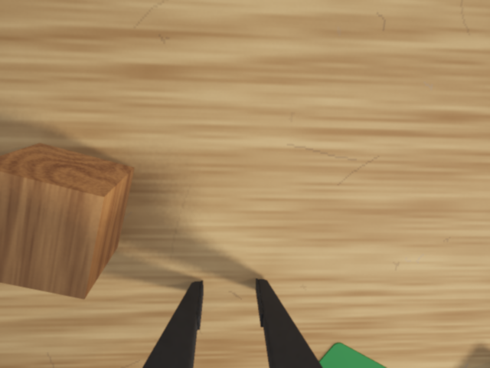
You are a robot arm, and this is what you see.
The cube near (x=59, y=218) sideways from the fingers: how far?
50 mm to the left
